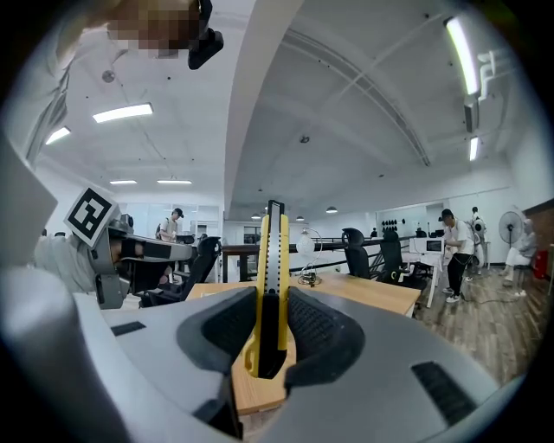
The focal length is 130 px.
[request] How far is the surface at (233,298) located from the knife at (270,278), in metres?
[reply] It comes to 0.033m.
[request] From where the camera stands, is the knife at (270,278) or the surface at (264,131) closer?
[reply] It looks like the knife at (270,278) is nearer.
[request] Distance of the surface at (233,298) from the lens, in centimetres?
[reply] Depth: 8.3cm.
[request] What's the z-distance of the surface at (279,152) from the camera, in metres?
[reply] Somewhere near 3.269m.
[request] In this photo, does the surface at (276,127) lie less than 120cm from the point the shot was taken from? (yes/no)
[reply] No
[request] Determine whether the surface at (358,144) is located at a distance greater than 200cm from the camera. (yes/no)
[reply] Yes
